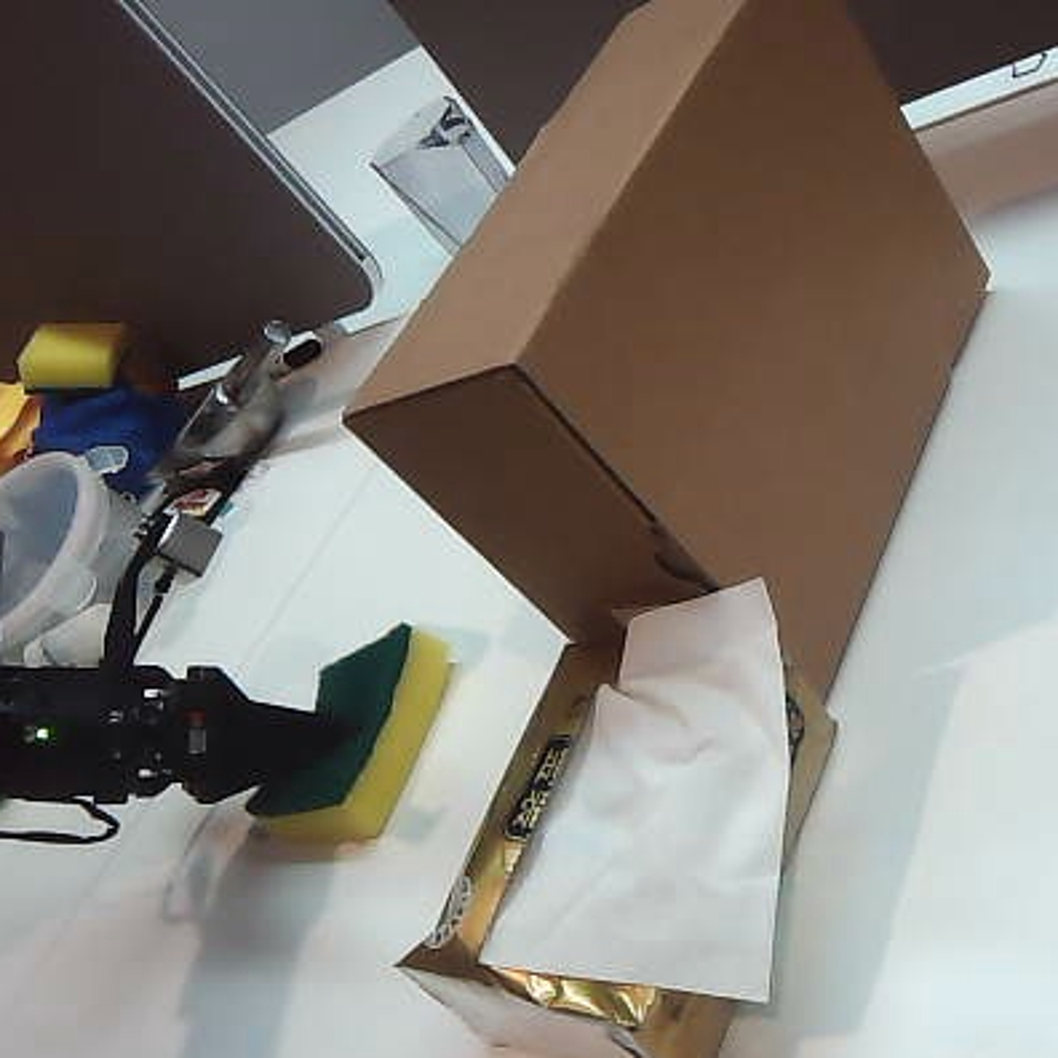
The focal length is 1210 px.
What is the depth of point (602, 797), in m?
0.38
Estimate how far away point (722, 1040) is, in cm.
37.2
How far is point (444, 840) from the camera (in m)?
0.52
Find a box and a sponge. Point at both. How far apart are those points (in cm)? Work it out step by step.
Box: at (666, 386), depth ~ 37.8 cm
Sponge: at (383, 687), depth ~ 57.1 cm
Gap in the image plane ~ 17.1 cm
Depth gap = 57.1 - 37.8 = 19.3 cm
Distance = sqrt(gap in the image plane**2 + depth gap**2) = sqrt(17.1**2 + 19.3**2) = 25.8 cm
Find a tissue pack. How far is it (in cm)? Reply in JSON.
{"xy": [655, 1035], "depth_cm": 34.4}
